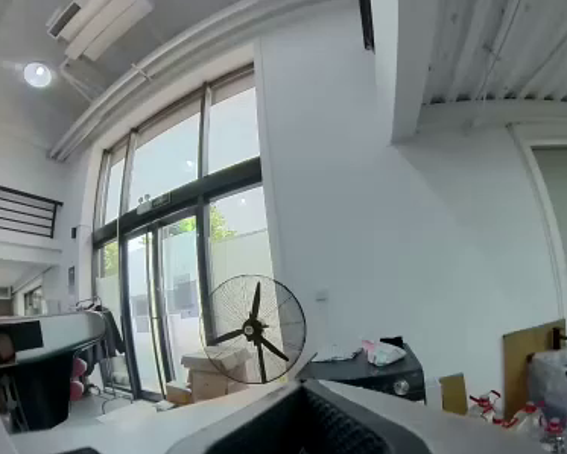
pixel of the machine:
(373, 375)
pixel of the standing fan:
(257, 328)
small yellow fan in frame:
No.
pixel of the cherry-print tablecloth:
Not visible.
